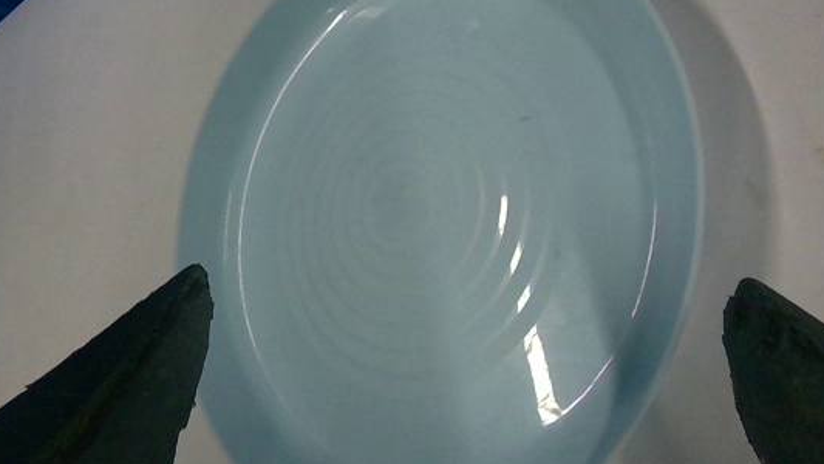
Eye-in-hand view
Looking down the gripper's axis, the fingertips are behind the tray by 0.080m.
